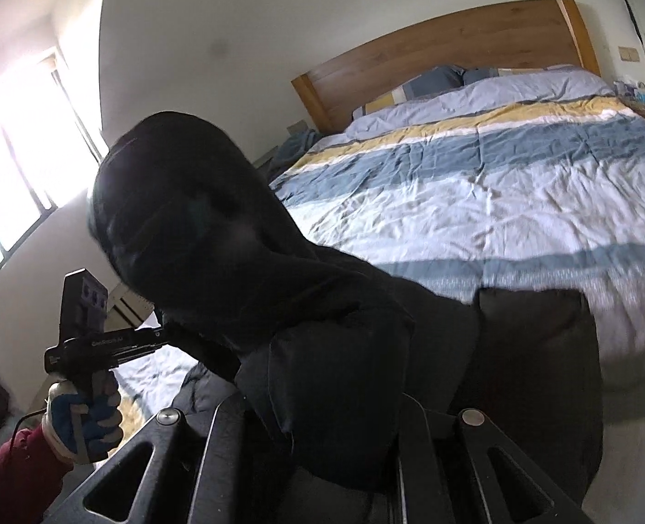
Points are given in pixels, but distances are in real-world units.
measured distance the spot at (375,37) to the spot at (227,81) - 1.06 m
spatial distance the spot at (552,174) to the spot at (284,421) - 0.64 m
Distance (the spot at (375,92), the spot at (381,370)) - 1.71 m
the spot at (375,37) observed depth - 1.20 m
the spot at (375,92)-the spot at (284,421) closer to camera - the spot at (284,421)
